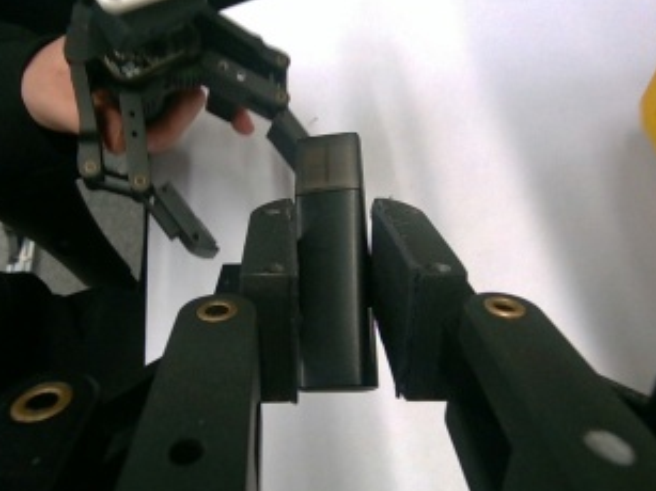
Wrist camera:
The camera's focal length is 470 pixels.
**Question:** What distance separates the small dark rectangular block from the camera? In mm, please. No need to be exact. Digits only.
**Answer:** 94

